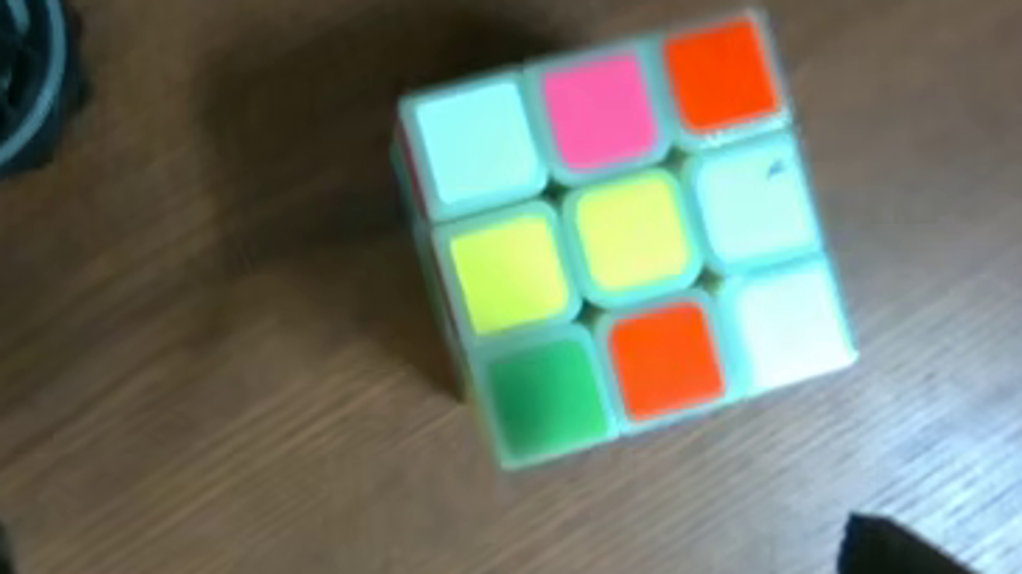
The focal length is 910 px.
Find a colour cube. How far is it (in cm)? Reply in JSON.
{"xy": [600, 166], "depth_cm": 13.1}
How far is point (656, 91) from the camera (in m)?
0.132
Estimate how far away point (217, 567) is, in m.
0.183
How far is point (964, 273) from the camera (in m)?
0.188
